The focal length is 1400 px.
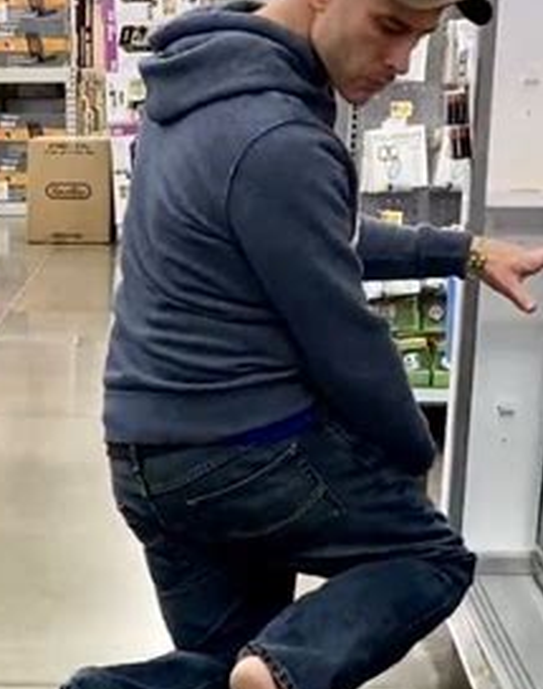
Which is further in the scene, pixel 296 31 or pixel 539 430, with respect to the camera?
pixel 539 430

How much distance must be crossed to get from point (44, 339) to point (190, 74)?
15.4 ft

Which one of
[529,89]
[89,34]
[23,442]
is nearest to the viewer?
[529,89]

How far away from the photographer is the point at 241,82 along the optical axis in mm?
2299

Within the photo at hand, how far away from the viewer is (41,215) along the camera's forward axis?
1104cm

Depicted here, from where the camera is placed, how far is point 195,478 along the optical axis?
2375 mm

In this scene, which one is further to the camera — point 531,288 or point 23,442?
point 23,442

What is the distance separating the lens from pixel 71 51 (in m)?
12.6

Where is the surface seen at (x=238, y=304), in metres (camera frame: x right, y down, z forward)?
(-0.06, -0.07, 2.34)

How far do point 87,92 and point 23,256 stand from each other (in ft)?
11.2

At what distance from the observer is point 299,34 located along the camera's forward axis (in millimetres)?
2349

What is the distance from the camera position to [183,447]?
2.37m

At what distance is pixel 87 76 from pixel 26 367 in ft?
24.6

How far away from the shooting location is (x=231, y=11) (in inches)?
95.5

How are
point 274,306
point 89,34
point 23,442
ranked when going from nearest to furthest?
1. point 274,306
2. point 23,442
3. point 89,34

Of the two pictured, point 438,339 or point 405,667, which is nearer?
point 405,667

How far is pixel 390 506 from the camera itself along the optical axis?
2.48 metres

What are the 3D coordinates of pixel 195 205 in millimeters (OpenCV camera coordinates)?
(-125, -229, 2317)

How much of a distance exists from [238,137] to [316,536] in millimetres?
705

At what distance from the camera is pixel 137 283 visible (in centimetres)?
245

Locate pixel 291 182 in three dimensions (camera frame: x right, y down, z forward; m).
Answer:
(0.03, -0.25, 2.22)

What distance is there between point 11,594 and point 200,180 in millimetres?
1586

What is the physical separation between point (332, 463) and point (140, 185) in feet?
1.95
